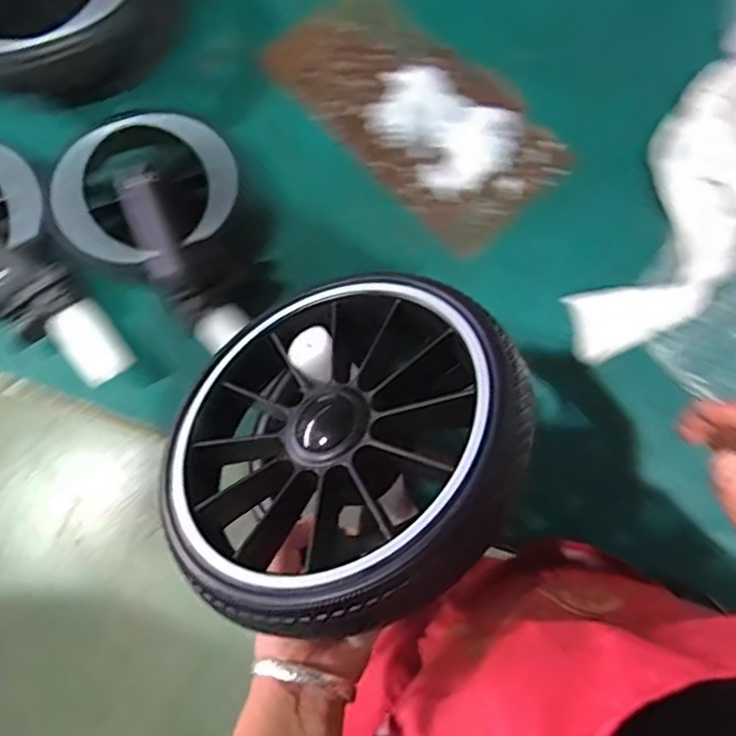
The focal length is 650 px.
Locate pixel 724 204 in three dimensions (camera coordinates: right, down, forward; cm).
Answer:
(32.1, -14.7, 58.7)

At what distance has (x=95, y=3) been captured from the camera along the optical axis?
54.5 centimetres

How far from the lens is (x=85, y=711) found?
48.56 inches

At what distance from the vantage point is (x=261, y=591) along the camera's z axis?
33.3 centimetres

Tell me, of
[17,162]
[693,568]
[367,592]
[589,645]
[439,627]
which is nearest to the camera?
[589,645]

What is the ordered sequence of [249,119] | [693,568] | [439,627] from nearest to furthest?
[439,627] → [693,568] → [249,119]

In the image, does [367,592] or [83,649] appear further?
[83,649]

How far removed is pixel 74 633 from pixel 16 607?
0.388ft

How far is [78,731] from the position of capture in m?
1.218

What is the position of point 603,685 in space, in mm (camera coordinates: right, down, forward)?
(87, 117, 241)

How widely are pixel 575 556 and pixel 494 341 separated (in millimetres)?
228

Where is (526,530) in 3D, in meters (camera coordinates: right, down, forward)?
(0.135, 0.139, 0.557)

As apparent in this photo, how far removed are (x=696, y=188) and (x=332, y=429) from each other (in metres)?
0.430

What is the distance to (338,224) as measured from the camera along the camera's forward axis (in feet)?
2.061

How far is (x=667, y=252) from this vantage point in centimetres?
59.9

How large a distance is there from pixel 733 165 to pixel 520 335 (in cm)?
24.4

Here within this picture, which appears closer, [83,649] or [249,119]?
[249,119]

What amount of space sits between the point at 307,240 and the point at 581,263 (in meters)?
0.259

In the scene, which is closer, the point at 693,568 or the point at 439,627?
the point at 439,627

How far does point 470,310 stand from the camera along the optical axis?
393mm

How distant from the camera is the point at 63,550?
1.272 metres

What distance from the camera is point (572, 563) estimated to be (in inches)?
19.71

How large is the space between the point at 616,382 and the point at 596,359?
0.089ft
